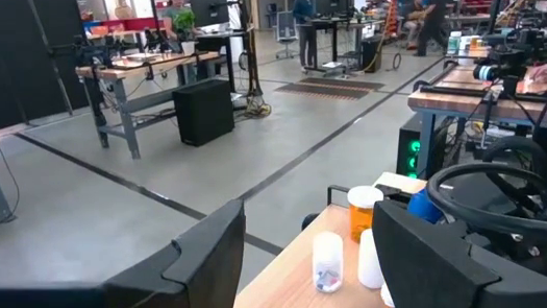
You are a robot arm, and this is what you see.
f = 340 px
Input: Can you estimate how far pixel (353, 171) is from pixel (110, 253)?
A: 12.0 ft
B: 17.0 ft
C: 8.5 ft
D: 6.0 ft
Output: D
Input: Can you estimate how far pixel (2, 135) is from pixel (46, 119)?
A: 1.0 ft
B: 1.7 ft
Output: B
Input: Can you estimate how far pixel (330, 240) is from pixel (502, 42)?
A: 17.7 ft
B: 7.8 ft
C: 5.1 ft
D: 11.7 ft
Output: C
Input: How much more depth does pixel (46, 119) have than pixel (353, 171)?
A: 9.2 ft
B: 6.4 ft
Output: B
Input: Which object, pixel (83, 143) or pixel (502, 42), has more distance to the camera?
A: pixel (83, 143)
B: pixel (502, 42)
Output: A
